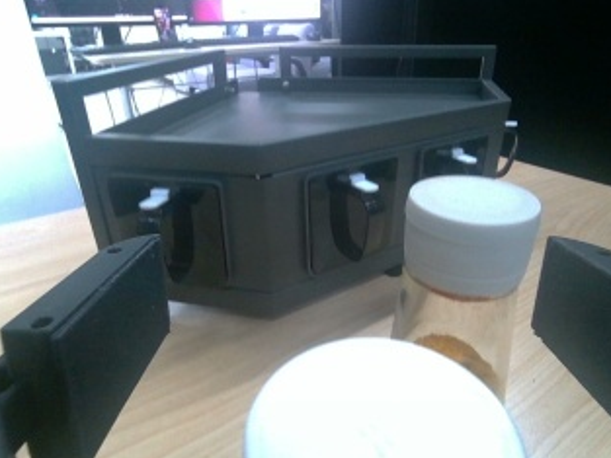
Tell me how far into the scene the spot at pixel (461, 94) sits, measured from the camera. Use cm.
Its depth is about 47.6 centimeters.
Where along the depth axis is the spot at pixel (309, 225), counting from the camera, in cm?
29.0 centimeters from the camera.
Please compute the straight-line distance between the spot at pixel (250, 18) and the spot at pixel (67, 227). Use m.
Roughly 1.874 meters.
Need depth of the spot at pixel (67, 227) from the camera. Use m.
0.476 meters, roughly.
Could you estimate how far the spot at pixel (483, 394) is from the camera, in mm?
93 millimeters, roughly.
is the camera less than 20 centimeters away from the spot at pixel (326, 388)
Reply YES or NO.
YES
